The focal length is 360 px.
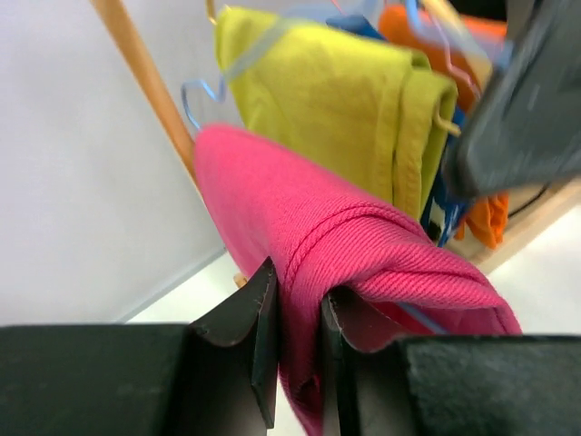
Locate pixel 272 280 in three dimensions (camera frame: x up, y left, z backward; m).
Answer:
(-0.019, 0.007, -0.112)

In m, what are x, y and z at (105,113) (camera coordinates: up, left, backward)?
(0.149, 0.270, -0.500)

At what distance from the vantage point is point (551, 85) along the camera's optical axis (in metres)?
0.095

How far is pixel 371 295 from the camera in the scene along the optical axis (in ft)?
0.330

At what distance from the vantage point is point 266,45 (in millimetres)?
350

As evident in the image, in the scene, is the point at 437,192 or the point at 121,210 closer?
the point at 437,192

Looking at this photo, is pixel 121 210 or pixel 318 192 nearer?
pixel 318 192

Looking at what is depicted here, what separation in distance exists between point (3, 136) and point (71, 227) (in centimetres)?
15.7

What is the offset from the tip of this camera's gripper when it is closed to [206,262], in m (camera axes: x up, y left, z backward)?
(-0.069, 0.180, -0.567)

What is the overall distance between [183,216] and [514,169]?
62.3cm

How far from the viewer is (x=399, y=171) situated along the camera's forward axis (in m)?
0.275

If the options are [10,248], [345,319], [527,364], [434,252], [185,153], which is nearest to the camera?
[527,364]

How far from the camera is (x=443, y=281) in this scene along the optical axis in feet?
0.345

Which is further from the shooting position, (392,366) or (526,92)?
(526,92)

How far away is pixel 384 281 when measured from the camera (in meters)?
0.102

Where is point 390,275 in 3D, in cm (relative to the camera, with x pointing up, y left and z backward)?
(-1.7, -2.8, -10.3)

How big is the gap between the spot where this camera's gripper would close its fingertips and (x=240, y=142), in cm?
8.8

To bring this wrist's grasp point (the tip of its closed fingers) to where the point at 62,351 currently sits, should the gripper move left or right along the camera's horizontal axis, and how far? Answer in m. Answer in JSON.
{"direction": "left", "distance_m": 0.023}

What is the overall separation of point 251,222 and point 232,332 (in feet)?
0.282

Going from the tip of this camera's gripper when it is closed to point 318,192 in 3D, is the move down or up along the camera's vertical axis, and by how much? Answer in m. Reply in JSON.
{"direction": "up", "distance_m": 0.029}

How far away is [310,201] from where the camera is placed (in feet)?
0.407

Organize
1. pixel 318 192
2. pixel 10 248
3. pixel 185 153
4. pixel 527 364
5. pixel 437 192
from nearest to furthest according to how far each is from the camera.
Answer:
1. pixel 527 364
2. pixel 318 192
3. pixel 185 153
4. pixel 437 192
5. pixel 10 248

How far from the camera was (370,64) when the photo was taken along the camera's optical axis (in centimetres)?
25.8

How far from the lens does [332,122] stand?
323mm

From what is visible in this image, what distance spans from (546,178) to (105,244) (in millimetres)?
633

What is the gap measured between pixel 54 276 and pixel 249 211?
0.559 meters

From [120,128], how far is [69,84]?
0.271 ft
